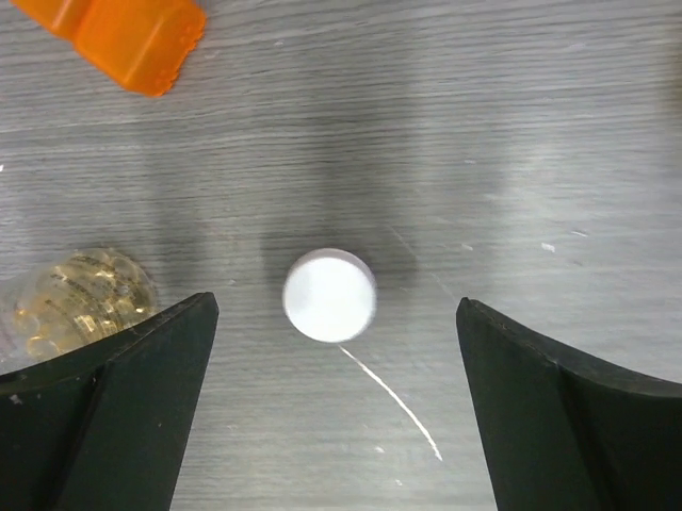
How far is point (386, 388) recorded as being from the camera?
0.660ft

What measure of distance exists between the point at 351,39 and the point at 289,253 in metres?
0.089

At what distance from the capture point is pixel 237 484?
22.3cm

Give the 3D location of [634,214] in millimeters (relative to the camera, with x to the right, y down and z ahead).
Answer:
(122, -18, 171)

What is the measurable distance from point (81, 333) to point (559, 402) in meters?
0.156

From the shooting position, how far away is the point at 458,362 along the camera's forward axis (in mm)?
195

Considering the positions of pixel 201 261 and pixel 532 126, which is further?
pixel 201 261

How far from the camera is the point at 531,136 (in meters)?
0.165

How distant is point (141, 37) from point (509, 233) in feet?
0.517

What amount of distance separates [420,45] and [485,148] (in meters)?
0.047

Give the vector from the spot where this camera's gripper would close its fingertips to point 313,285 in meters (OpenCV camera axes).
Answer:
(-0.009, -0.005, 0.025)

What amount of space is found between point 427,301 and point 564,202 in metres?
0.070

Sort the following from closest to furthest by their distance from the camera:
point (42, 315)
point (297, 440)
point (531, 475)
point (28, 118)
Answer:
point (531, 475) < point (42, 315) < point (28, 118) < point (297, 440)

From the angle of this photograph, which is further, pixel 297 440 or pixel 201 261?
pixel 297 440

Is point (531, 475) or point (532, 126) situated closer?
point (531, 475)

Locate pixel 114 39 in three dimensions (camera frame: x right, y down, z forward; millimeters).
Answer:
(-77, -74, 141)

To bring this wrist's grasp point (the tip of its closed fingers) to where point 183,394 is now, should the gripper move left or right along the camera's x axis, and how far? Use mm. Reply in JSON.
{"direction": "left", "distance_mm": 43}

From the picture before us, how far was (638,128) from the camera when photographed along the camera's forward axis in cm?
16.2

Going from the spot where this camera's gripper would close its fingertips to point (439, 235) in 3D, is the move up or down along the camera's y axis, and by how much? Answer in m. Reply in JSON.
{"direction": "up", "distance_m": 0.026}

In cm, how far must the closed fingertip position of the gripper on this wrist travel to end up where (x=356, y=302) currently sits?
2.7

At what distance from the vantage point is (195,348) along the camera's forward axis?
12.9 cm

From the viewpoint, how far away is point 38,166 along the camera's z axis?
0.583 ft

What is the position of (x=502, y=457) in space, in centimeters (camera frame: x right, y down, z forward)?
(4.2, 5.3, 10.9)

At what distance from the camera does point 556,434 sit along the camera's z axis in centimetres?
8.2

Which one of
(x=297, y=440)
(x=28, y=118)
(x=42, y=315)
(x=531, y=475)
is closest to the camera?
(x=531, y=475)

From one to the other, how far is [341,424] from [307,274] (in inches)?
3.36

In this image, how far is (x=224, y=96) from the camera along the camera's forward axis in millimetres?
166
